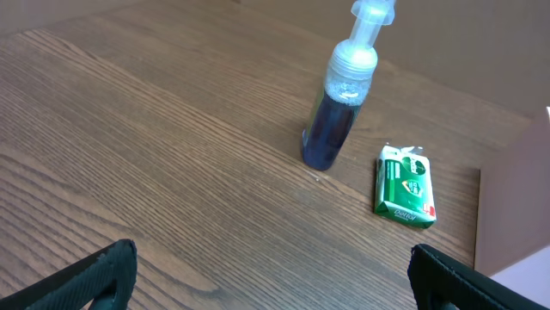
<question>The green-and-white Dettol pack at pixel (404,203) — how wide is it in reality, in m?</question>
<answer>~0.057 m</answer>
